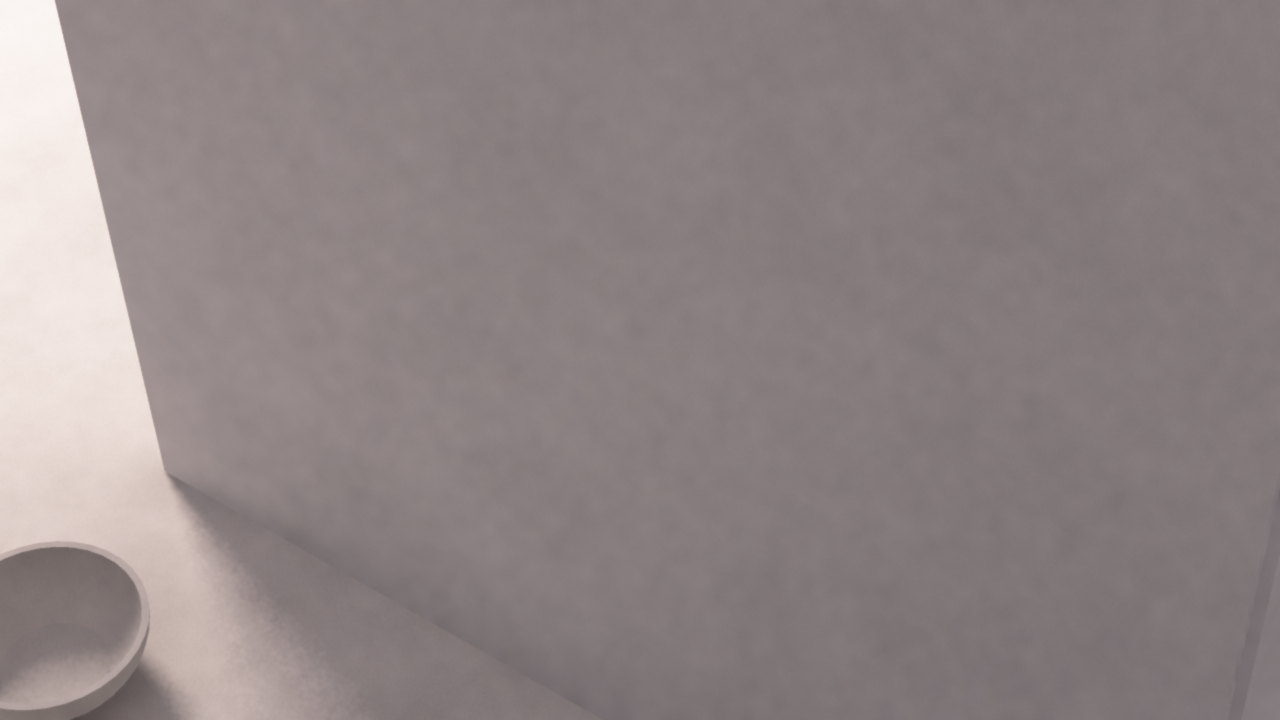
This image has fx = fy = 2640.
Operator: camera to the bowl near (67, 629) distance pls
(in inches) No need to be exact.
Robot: 43
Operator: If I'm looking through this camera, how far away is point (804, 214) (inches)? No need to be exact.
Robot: 31
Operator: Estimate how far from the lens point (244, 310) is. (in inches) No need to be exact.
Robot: 40
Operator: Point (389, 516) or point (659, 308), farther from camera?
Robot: point (389, 516)
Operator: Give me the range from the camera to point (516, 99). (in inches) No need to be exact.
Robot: 33
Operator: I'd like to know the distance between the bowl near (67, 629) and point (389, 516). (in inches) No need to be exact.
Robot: 6
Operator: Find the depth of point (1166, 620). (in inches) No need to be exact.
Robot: 31
